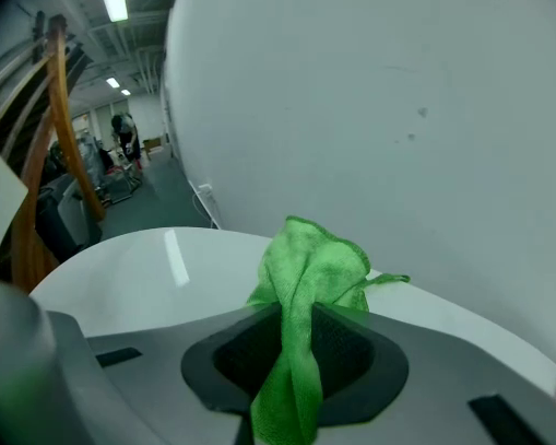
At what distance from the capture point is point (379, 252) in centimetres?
19.8

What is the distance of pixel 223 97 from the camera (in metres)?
0.44

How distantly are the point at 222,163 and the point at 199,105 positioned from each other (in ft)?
1.24

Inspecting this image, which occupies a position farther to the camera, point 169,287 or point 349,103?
point 349,103

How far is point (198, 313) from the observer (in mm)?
123

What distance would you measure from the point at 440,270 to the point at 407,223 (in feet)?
0.23

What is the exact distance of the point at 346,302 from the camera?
10.8cm

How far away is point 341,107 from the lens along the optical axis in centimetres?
17.3

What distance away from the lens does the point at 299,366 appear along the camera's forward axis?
0.10 meters

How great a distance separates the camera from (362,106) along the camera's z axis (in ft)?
0.50

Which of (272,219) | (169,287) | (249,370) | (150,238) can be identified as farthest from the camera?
(272,219)

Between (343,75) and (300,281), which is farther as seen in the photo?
(343,75)

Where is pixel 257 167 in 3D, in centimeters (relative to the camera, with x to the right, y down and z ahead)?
(-5.3, -13.6, 40.2)

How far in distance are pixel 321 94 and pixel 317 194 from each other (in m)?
0.15

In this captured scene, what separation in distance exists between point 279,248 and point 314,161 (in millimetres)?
172

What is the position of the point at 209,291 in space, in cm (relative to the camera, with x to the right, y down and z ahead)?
(-6.3, 6.2, 13.9)

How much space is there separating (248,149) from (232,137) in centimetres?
11.1

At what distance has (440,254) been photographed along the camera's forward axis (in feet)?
0.42

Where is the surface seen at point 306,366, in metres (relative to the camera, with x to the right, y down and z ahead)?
(0.018, 0.104, 0.094)

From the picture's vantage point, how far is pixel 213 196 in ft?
3.19

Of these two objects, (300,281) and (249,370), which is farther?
(300,281)

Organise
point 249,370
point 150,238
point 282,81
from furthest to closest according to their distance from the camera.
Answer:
1. point 282,81
2. point 150,238
3. point 249,370

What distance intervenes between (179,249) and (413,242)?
27.5 cm
